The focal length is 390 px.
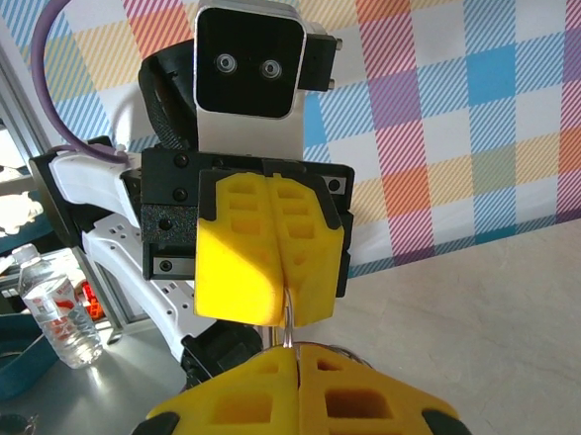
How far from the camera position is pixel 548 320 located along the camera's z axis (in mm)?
526

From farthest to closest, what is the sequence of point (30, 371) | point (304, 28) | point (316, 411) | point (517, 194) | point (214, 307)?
point (517, 194) > point (30, 371) > point (304, 28) > point (214, 307) > point (316, 411)

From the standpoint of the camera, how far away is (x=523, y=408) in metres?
0.422

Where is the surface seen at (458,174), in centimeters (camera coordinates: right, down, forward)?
(32.2, -8.3, 74.2)

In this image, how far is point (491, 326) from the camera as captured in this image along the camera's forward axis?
54.1cm

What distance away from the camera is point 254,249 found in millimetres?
117

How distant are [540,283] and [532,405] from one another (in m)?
0.240

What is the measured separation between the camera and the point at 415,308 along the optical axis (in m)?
0.614

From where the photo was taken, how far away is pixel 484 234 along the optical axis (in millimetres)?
798

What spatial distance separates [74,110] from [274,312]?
66.4cm

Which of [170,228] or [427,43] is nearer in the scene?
[170,228]

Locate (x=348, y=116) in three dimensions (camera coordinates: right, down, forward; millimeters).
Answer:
(102, -176, 678)

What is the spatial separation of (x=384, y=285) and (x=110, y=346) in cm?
51.4

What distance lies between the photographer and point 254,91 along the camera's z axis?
0.164 metres

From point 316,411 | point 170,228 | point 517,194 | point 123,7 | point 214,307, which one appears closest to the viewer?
point 316,411

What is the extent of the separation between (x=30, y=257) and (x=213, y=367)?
416 mm

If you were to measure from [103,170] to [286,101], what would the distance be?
280mm

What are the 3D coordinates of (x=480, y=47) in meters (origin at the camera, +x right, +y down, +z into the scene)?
(0.323, -0.289, 0.658)

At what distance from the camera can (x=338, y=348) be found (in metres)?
0.563

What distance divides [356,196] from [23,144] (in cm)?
57.8

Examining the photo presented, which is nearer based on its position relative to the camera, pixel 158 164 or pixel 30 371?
pixel 158 164

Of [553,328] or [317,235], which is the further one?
[553,328]

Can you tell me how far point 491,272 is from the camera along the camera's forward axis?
0.651m
